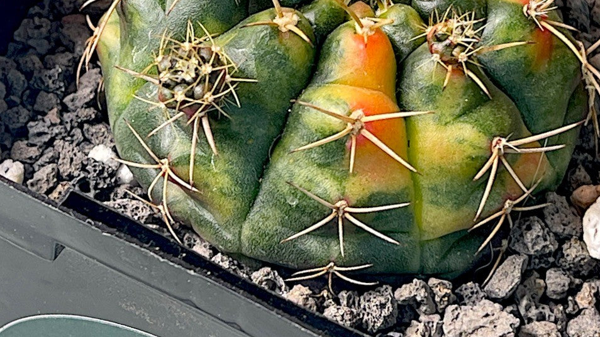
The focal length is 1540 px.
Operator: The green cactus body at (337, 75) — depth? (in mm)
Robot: 166 millimeters
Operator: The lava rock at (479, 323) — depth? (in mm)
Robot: 180 millimeters
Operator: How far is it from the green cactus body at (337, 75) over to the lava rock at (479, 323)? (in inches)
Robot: 1.4 inches
